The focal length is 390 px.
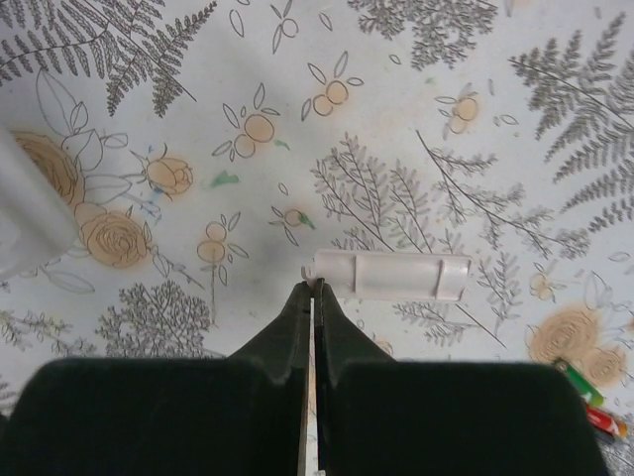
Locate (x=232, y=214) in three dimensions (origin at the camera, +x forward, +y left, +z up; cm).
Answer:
(17.9, 3.9, 1.3)

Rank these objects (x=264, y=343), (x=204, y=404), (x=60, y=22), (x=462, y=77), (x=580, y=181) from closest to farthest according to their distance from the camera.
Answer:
(x=204, y=404) → (x=264, y=343) → (x=60, y=22) → (x=462, y=77) → (x=580, y=181)

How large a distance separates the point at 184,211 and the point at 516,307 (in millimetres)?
185

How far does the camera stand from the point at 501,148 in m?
0.185

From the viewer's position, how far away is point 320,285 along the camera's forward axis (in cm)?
13.7

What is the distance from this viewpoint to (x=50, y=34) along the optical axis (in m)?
0.146

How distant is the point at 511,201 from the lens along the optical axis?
195 millimetres

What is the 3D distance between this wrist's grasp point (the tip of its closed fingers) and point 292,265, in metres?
0.044

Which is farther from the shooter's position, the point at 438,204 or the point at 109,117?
the point at 438,204

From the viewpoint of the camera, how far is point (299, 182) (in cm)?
17.8

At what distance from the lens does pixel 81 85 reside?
0.501ft

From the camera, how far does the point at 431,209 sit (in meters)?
0.191

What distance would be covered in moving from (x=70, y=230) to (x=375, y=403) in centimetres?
13.2

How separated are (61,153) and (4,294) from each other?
0.241 feet

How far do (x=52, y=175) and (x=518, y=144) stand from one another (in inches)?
8.28

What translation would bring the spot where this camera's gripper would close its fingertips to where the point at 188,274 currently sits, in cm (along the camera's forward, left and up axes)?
(3.6, 6.0, 0.4)

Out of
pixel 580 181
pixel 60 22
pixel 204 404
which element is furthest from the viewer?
pixel 580 181

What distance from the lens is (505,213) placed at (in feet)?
0.647

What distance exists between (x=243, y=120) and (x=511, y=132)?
125 millimetres

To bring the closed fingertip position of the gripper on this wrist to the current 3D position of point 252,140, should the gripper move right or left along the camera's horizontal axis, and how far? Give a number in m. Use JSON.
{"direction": "left", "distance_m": 0.027}

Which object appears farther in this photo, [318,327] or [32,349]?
[32,349]

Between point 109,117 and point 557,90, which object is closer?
point 109,117

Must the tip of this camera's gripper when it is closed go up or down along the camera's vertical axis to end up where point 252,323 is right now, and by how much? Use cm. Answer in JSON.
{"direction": "down", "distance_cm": 2.3}

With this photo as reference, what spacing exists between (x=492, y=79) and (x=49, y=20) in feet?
0.597

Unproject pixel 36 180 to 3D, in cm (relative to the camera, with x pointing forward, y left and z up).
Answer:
(11.3, 8.2, 1.8)

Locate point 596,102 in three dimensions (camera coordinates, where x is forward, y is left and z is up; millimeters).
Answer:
(184, -133, 67)

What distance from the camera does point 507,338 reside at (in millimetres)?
225
